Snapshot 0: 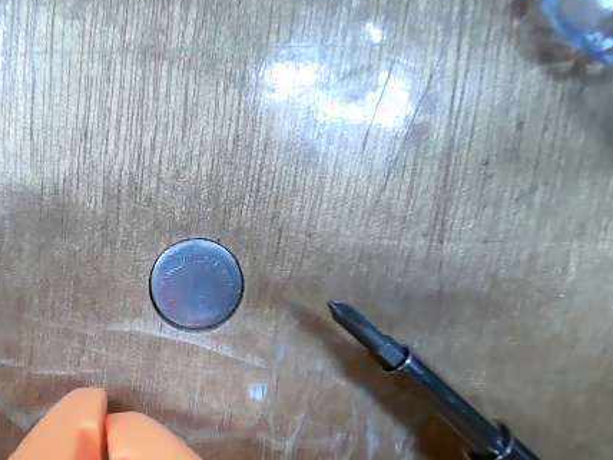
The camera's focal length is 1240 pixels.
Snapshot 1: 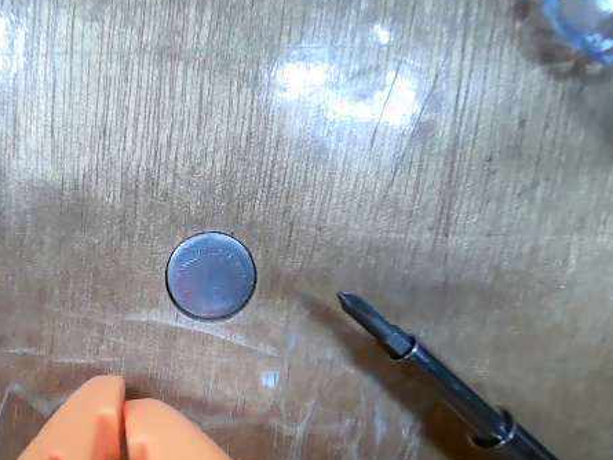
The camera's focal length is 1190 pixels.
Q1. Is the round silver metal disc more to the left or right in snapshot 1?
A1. left

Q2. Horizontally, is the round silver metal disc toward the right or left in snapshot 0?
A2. left

